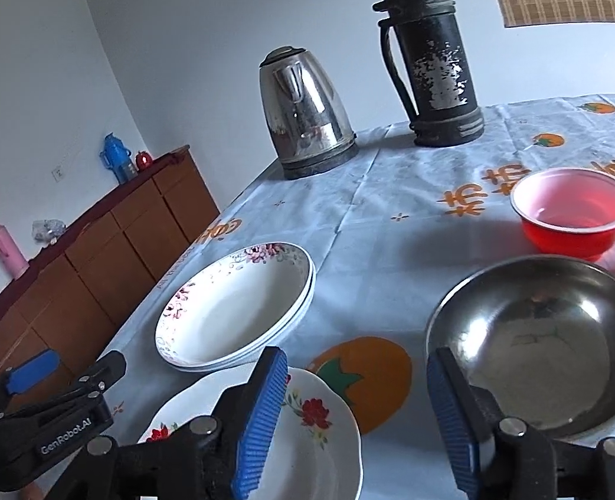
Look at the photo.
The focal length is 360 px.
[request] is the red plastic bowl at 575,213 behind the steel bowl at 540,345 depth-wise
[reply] yes
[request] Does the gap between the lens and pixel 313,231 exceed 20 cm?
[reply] yes
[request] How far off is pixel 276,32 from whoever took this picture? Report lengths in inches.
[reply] 70 in
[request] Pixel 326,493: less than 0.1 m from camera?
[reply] no
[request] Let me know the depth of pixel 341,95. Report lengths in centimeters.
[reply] 187 cm
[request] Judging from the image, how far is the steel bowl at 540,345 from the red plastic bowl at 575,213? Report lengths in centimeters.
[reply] 18 cm
